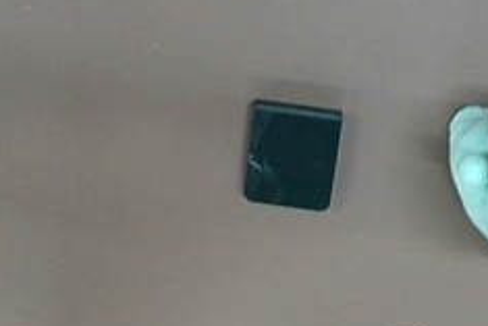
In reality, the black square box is 0.070 m wide.
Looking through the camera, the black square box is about 0.647 m away.
